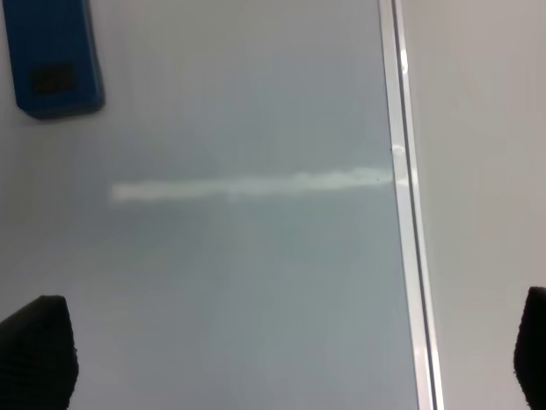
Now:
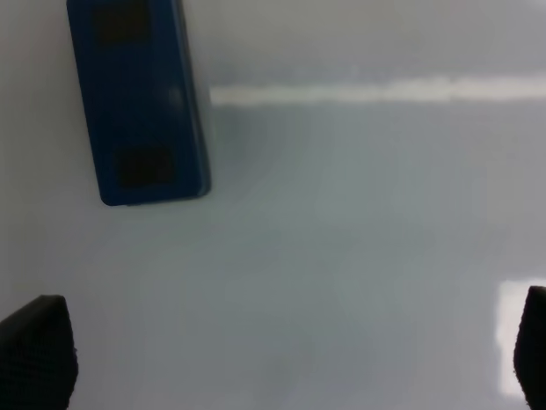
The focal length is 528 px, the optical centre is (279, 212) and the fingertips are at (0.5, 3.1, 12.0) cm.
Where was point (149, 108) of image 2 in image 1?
[59, 40]
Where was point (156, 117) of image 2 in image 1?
[64, 46]
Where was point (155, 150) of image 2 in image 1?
[62, 68]
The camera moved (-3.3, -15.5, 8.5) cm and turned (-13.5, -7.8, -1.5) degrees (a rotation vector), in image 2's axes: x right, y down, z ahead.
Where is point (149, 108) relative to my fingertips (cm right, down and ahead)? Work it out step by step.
Match in image 1: (59, 40)
Lens distortion: small
With the camera's turn undone = (59, 40) rotated by (13.5, 7.8, 1.5) degrees = (127, -105)
Shift in y = -105 - 108 = -213 px
Pixels from centre = -105 - 212 = -317 px
Depth = (focal length * move down - pixels from centre * move ahead) / shift = (528 * (-15.5) - (-317) * 8.5) / (-213) = (-8184 - (-2694.5)) / (-213) = -5489.5 / (-213) = 25.8 cm
Right of the camera = (x - centre x) * depth / focal length = (149 - 279) * 25.8 / 528 = -6.4 cm
Down from the camera = (y - centre y) * depth / focal length = (108 - 212) * 25.8 / 528 = -5.1 cm
From the fingertips = (right, down, depth) - fingertips = (-6.4, -5.1, 25.8) - (0.5, 3.1, 12.0) = (-6.9, -8.2, 13.8) cm
Between the fingers? no
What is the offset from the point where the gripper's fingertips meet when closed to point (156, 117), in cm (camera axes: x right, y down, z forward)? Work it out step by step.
Match in image 1: (64, 46)
Lens distortion: small
With the camera's turn undone = (64, 46) rotated by (13.5, 7.8, 1.5) degrees = (132, -98)
Shift in y = -98 - 117 = -215 px
Pixels from centre = -98 - 212 = -310 px
Depth = (focal length * move down - pixels from centre * move ahead) / shift = (528 * (-15.5) - (-310) * 8.5) / (-215) = (-8184 - (-2635)) / (-215) = -5549 / (-215) = 25.8 cm
Right of the camera = (x - centre x) * depth / focal length = (156 - 279) * 25.8 / 528 = -6.0 cm
Down from the camera = (y - centre y) * depth / focal length = (117 - 212) * 25.8 / 528 = -4.6 cm
From the fingertips = (right, down, depth) - fingertips = (-6.0, -4.6, 25.8) - (0.5, 3.1, 12.0) = (-6.5, -7.7, 13.8) cm
Between the fingers? no
